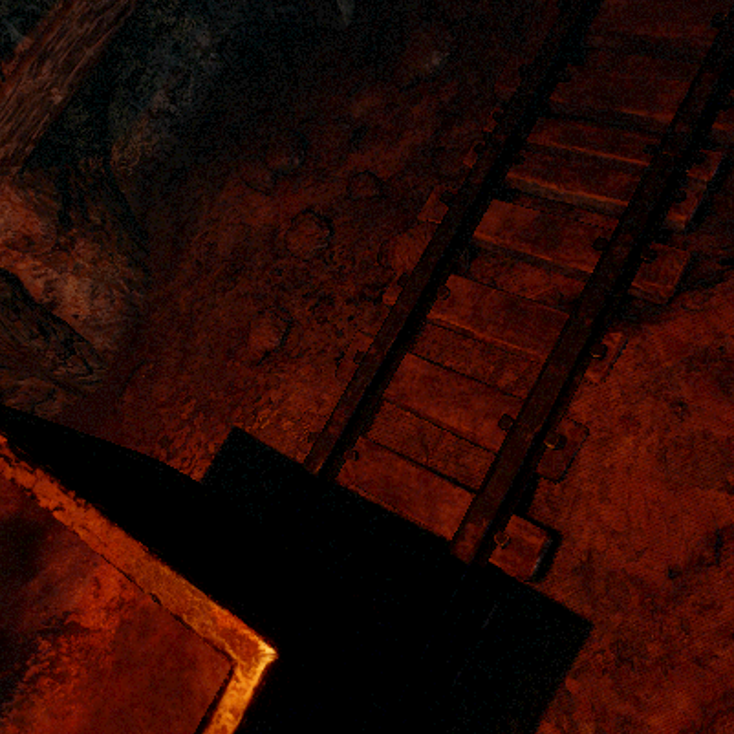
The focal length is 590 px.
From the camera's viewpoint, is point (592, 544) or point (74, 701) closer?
point (74, 701)

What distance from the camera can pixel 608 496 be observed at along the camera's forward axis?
2.09 meters

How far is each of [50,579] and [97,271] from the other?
6.24ft

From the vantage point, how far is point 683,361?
2.14 metres

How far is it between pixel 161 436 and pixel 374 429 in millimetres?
1132

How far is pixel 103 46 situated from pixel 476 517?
2808mm

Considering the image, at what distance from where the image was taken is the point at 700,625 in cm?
191

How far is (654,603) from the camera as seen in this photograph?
198 centimetres

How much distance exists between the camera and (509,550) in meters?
2.08

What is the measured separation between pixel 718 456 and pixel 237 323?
89.9 inches

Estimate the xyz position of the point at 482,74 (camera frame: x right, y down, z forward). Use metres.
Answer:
(0.64, -1.58, 3.30)

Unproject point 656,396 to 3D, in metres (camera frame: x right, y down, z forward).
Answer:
(1.08, 0.11, 2.12)

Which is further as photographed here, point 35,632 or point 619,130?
point 619,130

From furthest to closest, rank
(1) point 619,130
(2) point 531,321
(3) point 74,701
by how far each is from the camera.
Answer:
(1) point 619,130
(2) point 531,321
(3) point 74,701

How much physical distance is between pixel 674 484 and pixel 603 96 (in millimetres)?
1762

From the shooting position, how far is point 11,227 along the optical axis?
9.37 ft

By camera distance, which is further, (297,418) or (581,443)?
(297,418)

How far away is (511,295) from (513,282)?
0.56 ft

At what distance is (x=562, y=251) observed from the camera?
2.46 m

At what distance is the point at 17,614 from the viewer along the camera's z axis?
1626 millimetres

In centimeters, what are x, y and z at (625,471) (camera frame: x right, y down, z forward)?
(95, 39, 208)

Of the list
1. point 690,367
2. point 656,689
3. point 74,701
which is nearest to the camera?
point 74,701

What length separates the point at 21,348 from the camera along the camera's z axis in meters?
2.83
